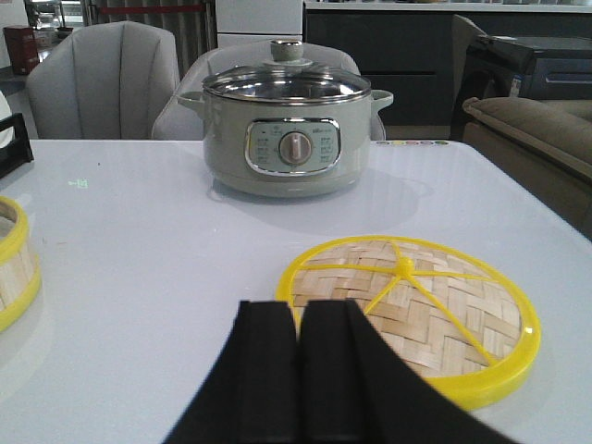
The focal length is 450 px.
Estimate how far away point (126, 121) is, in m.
1.47
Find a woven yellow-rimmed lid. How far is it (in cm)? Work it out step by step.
Pixel: (416, 314)
Edge pixels: (304, 252), (532, 363)
Apparent size = sqrt((532 - 304)^2 + (363 - 252)^2) = 254 px
True size: about 21.8 cm
Depth = focal length * true size / apparent size = 450 * 21.8 / 254 = 38.6 cm
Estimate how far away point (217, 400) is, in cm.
7.7
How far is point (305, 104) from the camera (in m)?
0.55
